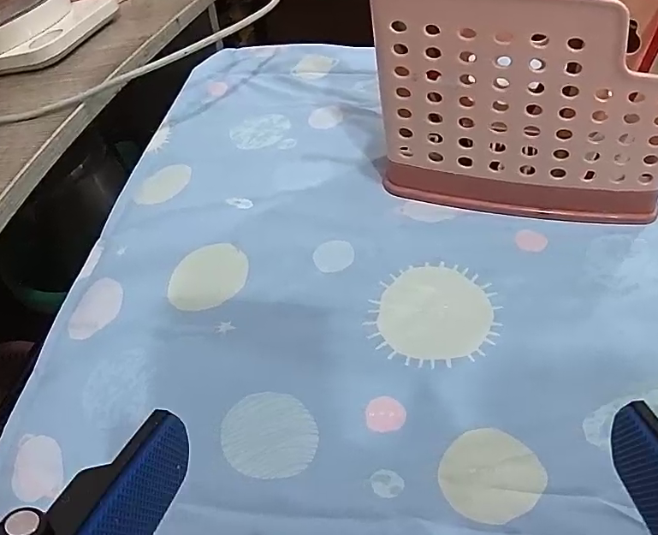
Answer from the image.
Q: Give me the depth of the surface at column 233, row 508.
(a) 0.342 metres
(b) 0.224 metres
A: b
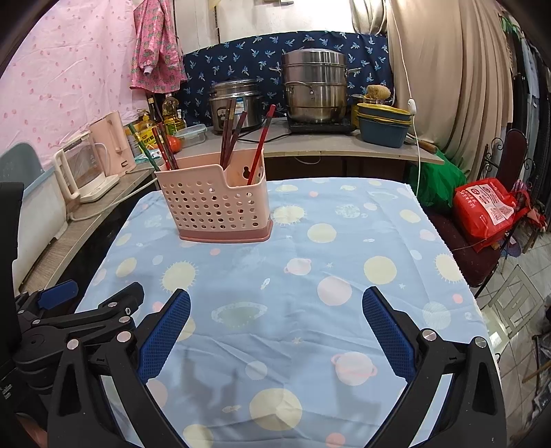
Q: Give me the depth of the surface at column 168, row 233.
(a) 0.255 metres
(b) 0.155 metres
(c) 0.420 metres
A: c
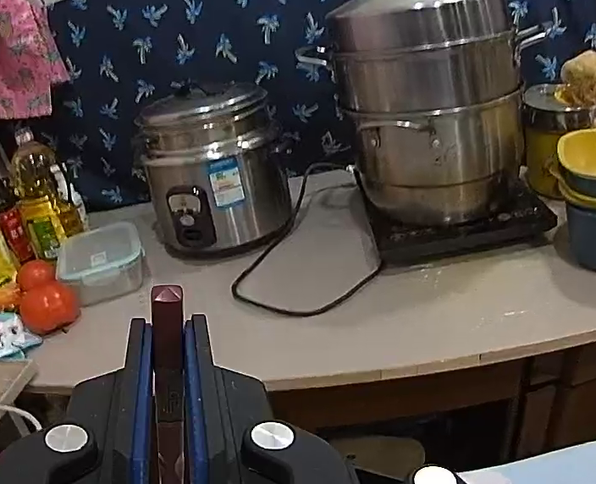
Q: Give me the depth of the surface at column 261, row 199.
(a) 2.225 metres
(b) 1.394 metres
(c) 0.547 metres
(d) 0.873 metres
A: d
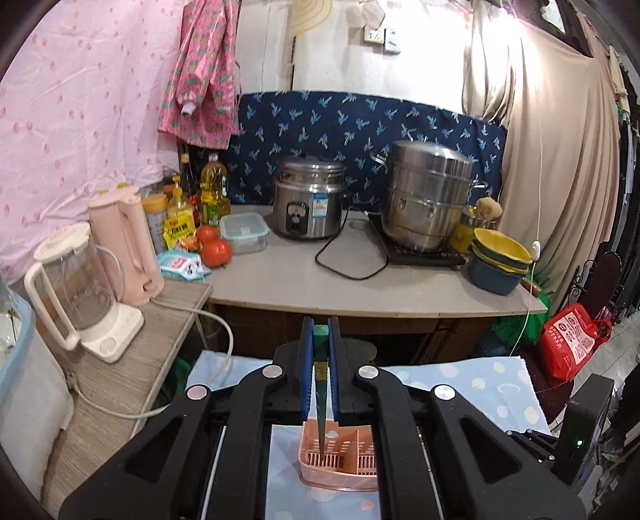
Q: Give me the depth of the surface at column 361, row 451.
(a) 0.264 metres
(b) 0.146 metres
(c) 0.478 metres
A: a
